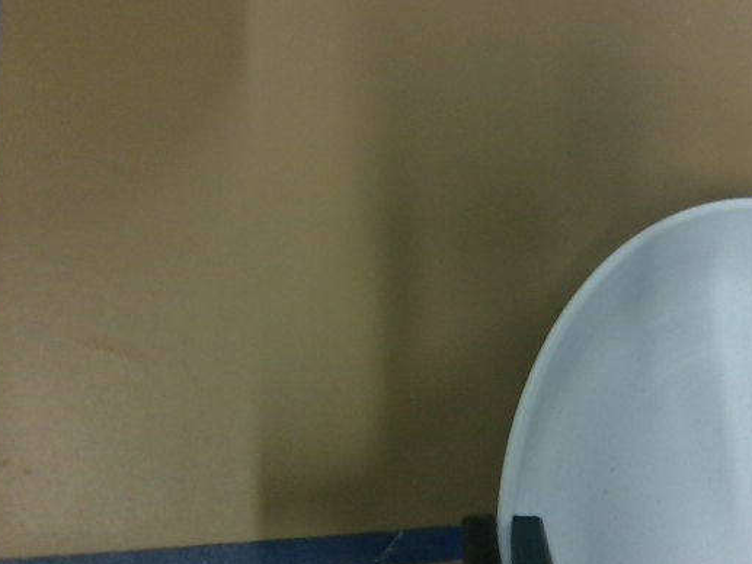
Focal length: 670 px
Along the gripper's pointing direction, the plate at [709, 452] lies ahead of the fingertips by 2.2 inches.
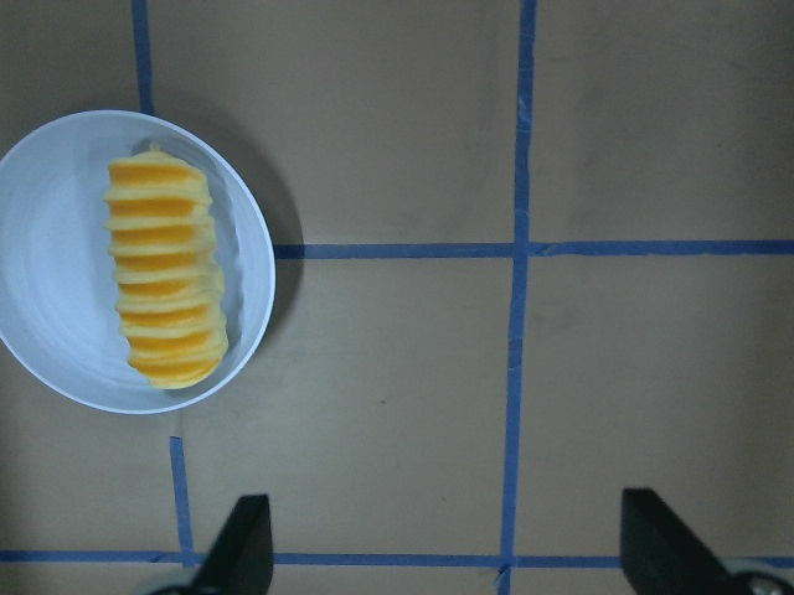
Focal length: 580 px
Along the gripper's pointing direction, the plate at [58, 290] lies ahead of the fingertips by 9.7 inches.
